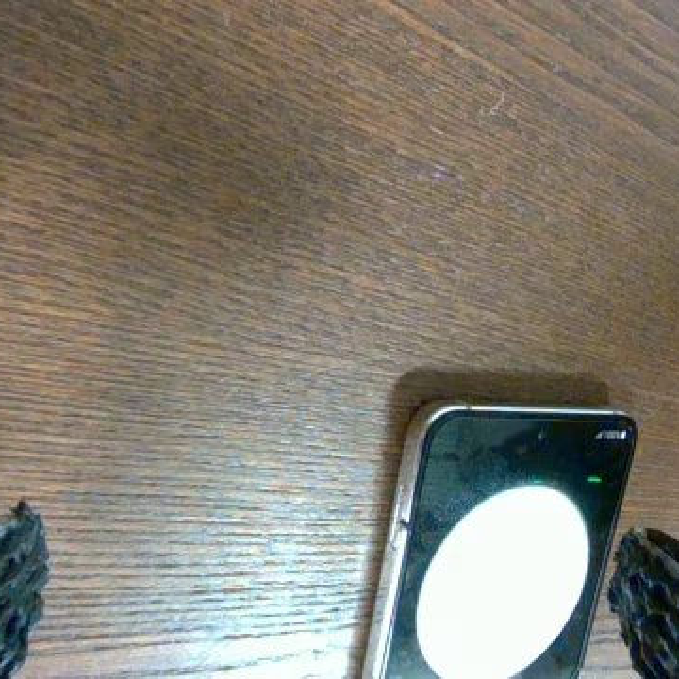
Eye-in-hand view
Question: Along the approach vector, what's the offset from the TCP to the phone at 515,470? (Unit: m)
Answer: 0.054 m

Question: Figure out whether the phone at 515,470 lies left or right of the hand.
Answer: right

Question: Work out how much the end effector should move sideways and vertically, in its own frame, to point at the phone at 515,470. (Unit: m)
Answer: 0.044 m to the right; 0.025 m down

